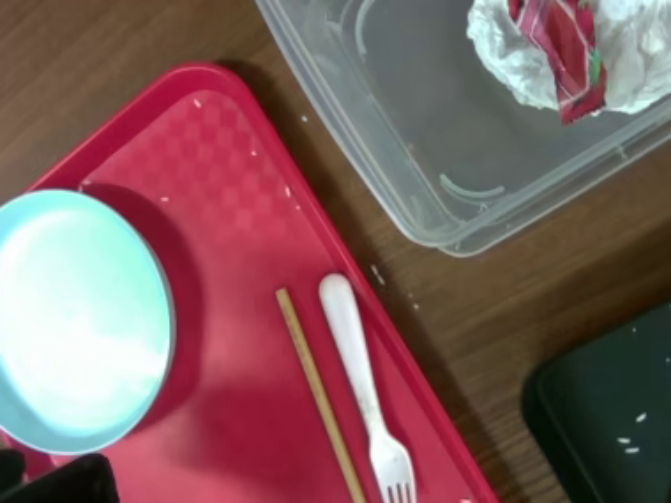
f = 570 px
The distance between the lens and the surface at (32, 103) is 45.1 centimetres.
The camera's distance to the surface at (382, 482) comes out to 35.3 centimetres.
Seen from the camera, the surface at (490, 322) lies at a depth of 33.9 centimetres.
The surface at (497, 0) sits 31.1 centimetres from the camera.
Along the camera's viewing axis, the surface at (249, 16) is 39.2 centimetres out.
